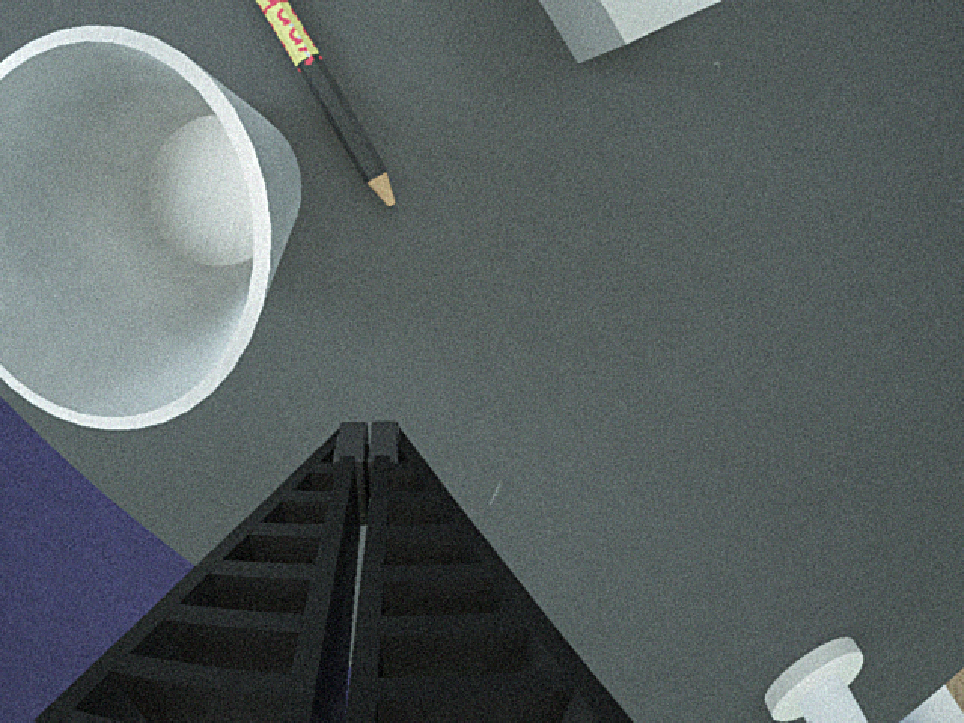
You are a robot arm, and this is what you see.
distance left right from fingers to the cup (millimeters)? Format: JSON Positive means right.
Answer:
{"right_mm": -85}
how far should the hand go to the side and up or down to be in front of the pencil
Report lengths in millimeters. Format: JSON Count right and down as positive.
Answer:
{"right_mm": -15, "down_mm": -90}
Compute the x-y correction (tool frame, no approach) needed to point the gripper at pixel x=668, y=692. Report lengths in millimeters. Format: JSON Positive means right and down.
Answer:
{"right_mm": 190, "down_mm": 248}
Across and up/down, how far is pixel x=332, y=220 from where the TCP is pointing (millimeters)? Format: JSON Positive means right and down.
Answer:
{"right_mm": -16, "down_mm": -49}
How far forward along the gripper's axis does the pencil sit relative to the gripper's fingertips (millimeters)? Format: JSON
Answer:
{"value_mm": 58}
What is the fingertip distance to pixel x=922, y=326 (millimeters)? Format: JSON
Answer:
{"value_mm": 281}
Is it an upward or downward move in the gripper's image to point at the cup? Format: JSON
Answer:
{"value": "up"}
